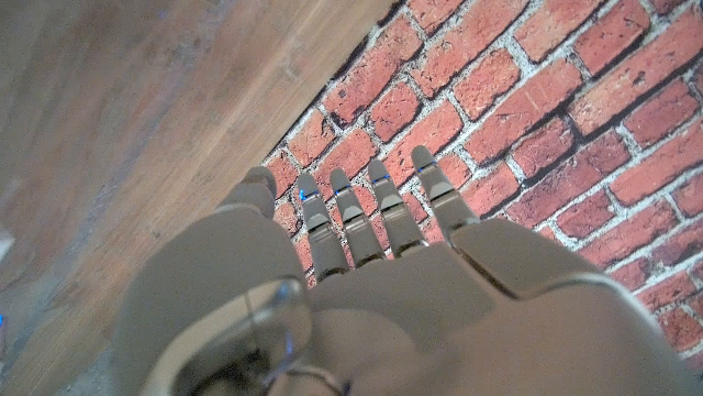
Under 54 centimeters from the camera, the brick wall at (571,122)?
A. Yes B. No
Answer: A
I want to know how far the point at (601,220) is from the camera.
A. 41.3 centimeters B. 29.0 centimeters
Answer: A
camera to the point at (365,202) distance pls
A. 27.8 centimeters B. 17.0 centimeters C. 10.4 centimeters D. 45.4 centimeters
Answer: D
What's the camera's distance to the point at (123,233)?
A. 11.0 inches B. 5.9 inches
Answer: A
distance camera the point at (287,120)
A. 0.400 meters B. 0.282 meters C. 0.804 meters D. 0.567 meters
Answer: A
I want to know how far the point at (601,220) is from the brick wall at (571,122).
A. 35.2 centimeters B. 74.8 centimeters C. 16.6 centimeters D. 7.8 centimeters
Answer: C
